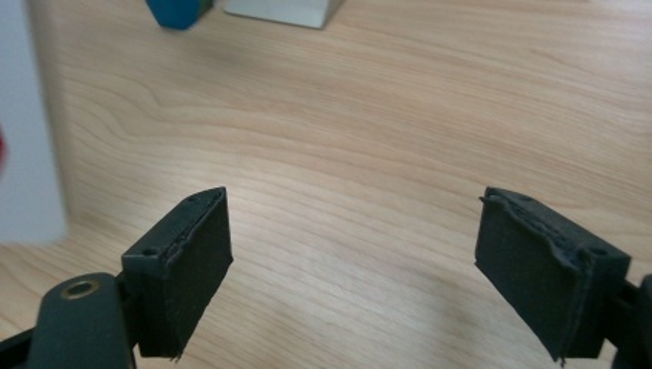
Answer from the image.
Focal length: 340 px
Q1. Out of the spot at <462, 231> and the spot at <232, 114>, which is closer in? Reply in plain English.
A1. Of the spot at <462, 231> and the spot at <232, 114>, nearest the camera position is the spot at <462, 231>.

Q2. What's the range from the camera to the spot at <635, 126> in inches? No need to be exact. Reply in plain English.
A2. Seen from the camera, the spot at <635, 126> lies at a depth of 6 in.

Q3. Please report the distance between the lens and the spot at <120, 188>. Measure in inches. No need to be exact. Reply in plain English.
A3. The depth of the spot at <120, 188> is 7 in.

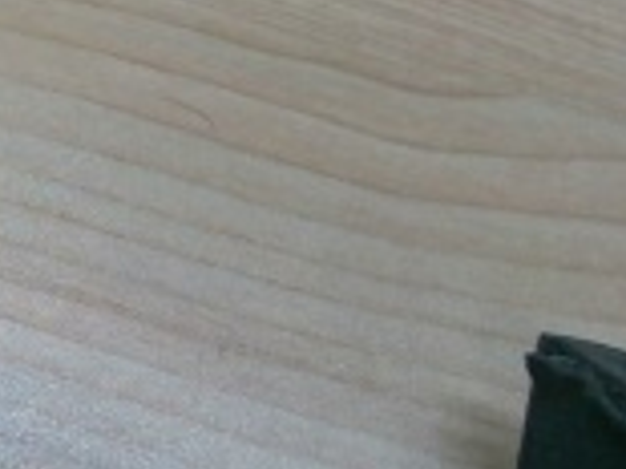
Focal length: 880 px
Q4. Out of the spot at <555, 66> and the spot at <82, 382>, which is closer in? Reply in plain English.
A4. Of the spot at <555, 66> and the spot at <82, 382>, nearest the camera position is the spot at <82, 382>.

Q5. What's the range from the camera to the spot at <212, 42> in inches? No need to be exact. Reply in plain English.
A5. Seen from the camera, the spot at <212, 42> lies at a depth of 5 in.

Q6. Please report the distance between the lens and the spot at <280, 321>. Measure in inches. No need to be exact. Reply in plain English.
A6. The depth of the spot at <280, 321> is 5 in.

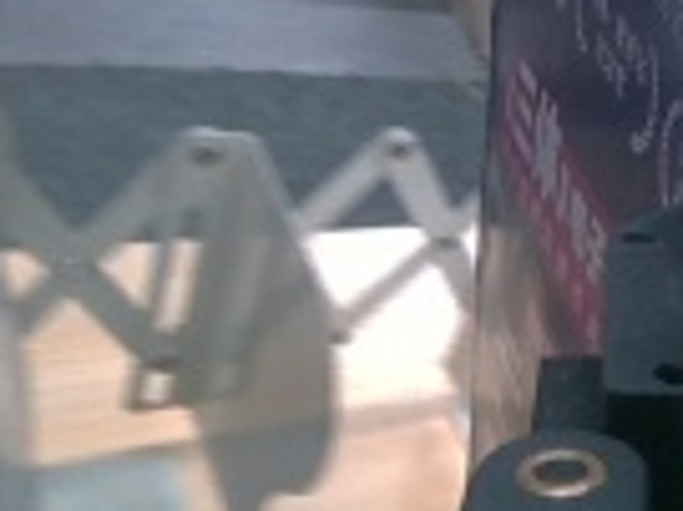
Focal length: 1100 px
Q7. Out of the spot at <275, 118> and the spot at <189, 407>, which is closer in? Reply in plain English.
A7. Of the spot at <275, 118> and the spot at <189, 407>, nearest the camera position is the spot at <189, 407>.

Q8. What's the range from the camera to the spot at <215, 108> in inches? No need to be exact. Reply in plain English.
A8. Seen from the camera, the spot at <215, 108> lies at a depth of 66 in.

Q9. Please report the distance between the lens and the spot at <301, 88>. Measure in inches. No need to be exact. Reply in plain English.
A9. The depth of the spot at <301, 88> is 70 in.

